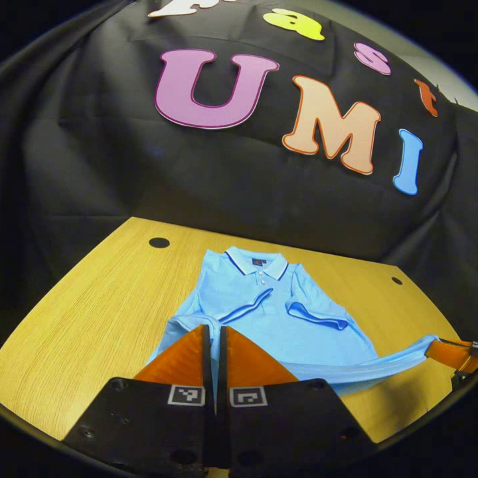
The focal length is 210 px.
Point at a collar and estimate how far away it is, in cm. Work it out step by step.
Pixel: (241, 256)
Endpoints: (230, 259), (287, 267)
Size in pixels = sqrt((287 - 230)**2 + (267 - 259)**2) = 58 px
Actual size ~ 14.0 cm
Distance = focal length * actual size / size in pixels = 210 * 14.0 / 58 = 50.7 cm
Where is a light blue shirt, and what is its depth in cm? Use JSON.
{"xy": [255, 294], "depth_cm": 39.6}
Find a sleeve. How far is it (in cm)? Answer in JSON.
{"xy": [312, 306], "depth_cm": 37.7}
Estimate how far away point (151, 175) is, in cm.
54.0
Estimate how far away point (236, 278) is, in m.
0.44
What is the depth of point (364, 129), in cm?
43.9
